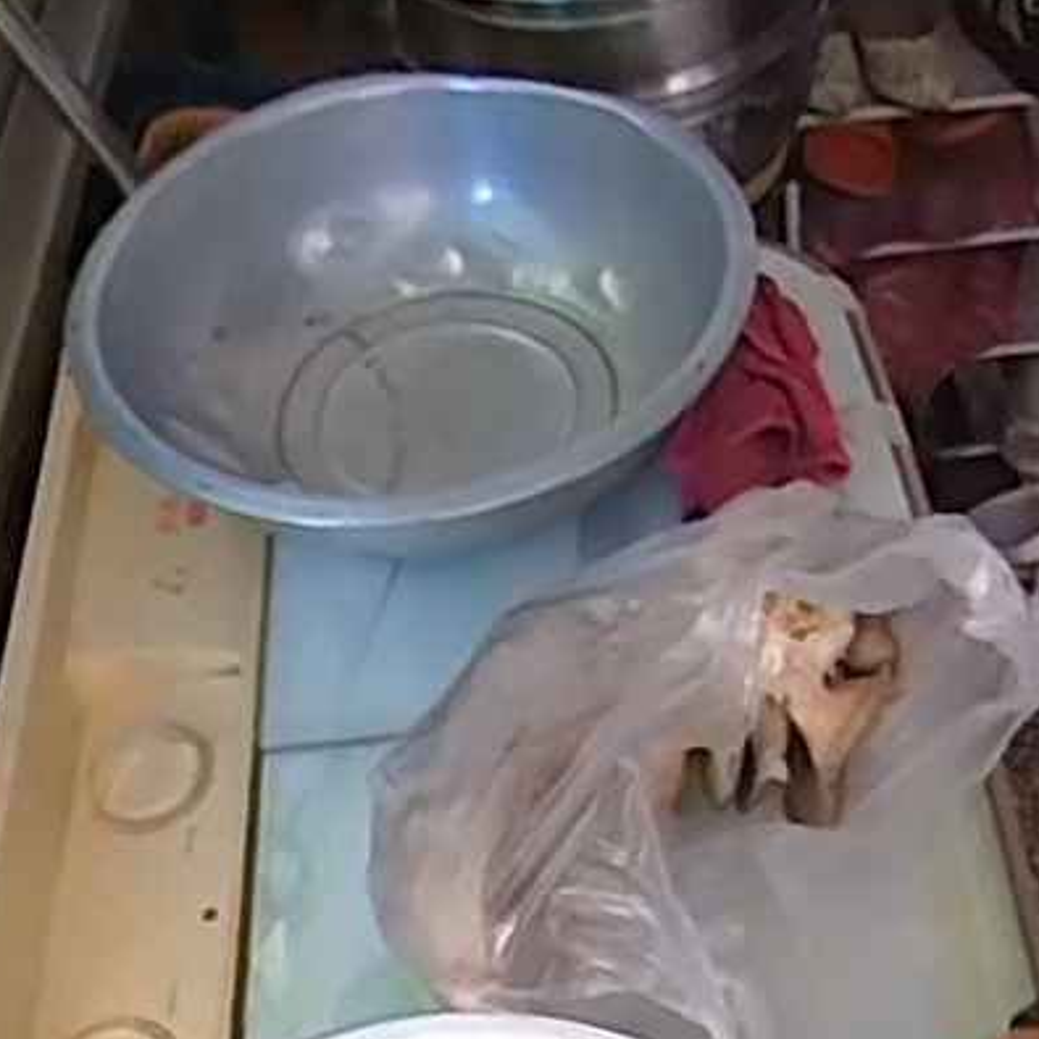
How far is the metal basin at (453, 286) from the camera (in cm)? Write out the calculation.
Edge pixels: (69, 307), (750, 307)
Physical size ≈ 35.1 cm
Size in pixels = 750 - 69 = 681 px
Focal length ≈ 1570 px
Distance from the camera = focal length * physical size / size in pixels = 1570 * 35.1 / 681 = 80.9 cm
